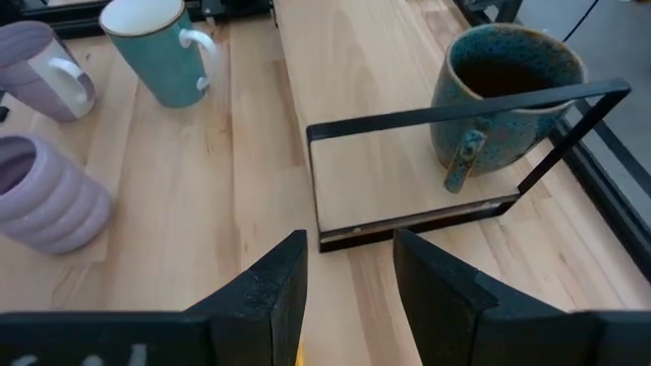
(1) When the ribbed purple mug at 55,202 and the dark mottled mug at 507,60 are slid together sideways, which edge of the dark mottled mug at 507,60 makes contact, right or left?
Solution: left
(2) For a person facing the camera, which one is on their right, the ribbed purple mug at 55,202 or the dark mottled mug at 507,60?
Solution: the ribbed purple mug
